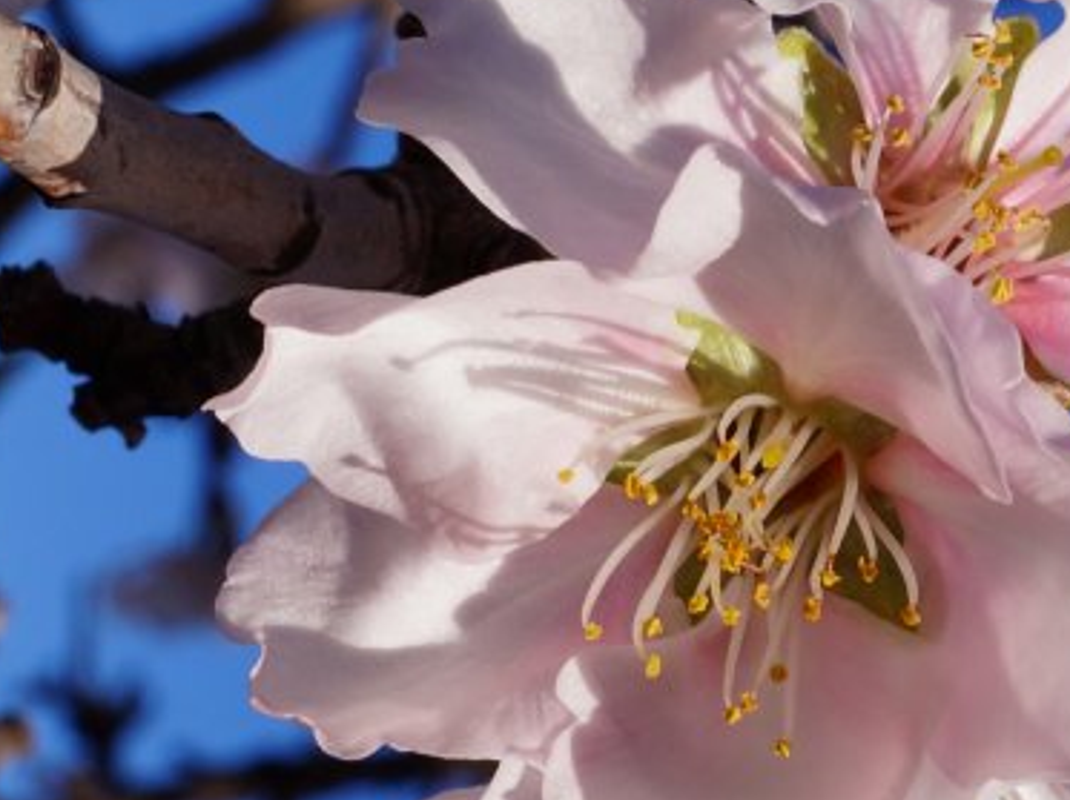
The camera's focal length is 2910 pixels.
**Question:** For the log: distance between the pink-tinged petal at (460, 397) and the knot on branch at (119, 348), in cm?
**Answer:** 1.1 centimetres.

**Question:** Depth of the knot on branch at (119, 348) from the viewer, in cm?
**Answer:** 8.4 centimetres.

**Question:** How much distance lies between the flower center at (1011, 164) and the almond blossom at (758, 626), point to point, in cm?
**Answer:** 1.8 centimetres.

